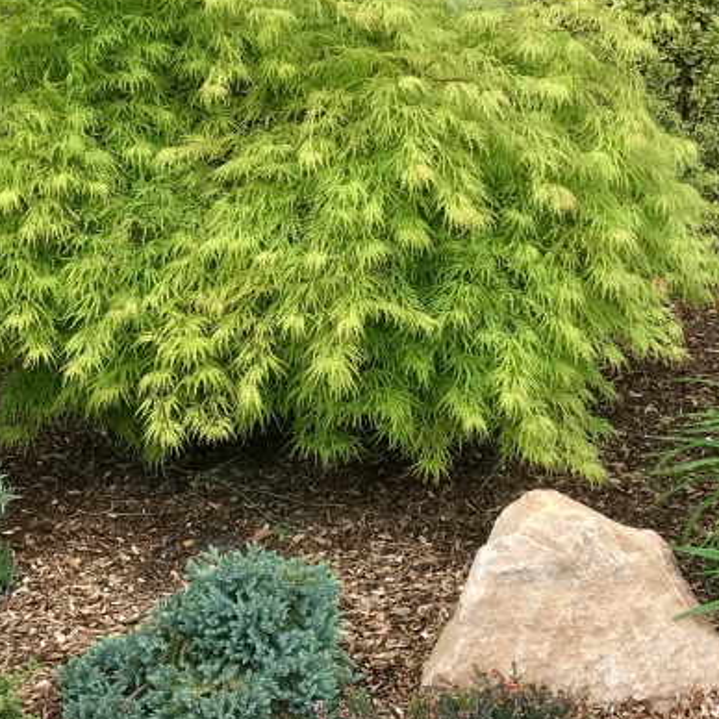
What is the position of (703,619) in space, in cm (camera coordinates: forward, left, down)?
(346, -82, 62)

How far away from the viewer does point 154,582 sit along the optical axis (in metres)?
3.72

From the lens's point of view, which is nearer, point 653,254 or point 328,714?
point 328,714

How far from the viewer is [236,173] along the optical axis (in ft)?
12.6

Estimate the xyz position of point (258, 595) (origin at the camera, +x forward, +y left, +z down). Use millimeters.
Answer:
(3121, 221, 519)

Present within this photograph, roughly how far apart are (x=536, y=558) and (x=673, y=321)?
1.45m

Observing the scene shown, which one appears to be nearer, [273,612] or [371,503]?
[273,612]

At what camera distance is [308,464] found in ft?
14.4

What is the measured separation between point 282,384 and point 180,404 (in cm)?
29

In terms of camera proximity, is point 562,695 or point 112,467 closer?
point 562,695

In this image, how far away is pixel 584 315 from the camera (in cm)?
395

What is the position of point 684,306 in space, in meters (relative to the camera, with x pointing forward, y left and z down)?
(6.03, -1.33, -0.21)

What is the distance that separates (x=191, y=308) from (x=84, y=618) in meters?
0.86

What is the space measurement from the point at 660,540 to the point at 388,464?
108 centimetres

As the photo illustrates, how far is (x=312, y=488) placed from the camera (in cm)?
425

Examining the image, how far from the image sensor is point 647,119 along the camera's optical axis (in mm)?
4167

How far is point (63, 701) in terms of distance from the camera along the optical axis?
123 inches

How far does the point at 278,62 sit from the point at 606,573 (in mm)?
1600

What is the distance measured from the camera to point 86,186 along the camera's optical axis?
3.84 meters

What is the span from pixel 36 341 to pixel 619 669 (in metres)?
1.72

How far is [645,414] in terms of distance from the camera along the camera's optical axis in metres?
4.89
